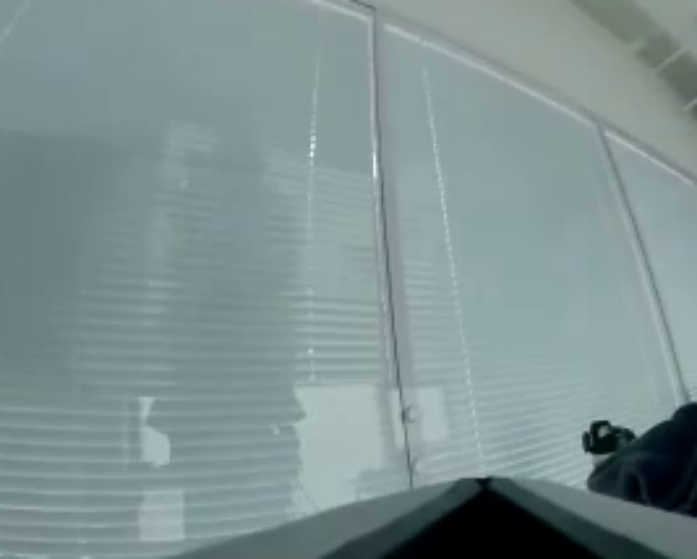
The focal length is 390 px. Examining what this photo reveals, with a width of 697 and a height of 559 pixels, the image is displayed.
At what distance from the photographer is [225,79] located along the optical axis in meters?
0.878

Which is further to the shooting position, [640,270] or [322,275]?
[640,270]

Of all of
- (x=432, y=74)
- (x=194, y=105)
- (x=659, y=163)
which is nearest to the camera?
(x=194, y=105)

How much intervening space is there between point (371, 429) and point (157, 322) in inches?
15.90

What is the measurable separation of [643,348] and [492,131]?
0.873 metres

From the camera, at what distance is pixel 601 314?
1.005 m

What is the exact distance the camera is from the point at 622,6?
186.1 centimetres

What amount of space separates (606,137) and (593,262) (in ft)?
2.569

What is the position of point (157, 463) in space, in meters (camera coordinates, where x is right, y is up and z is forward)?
(-0.299, -0.270, 0.571)

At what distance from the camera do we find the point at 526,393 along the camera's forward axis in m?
0.813

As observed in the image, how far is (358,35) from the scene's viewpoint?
1.092 metres

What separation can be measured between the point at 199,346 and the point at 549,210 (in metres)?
1.026

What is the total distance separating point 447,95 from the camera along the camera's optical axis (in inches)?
44.60

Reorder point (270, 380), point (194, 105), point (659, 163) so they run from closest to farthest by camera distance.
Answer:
point (270, 380) → point (194, 105) → point (659, 163)

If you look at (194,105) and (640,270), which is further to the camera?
(640,270)

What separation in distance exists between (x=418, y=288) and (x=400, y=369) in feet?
0.609

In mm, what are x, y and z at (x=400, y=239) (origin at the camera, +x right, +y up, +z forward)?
(113, 91, 872)

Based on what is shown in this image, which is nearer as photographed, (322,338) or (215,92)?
(322,338)

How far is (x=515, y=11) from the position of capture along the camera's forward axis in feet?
5.119

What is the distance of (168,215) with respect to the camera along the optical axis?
28.56 inches

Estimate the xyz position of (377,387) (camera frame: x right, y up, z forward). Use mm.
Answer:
(48, -201, 721)

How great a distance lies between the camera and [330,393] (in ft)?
2.274

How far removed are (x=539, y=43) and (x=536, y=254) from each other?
1210mm
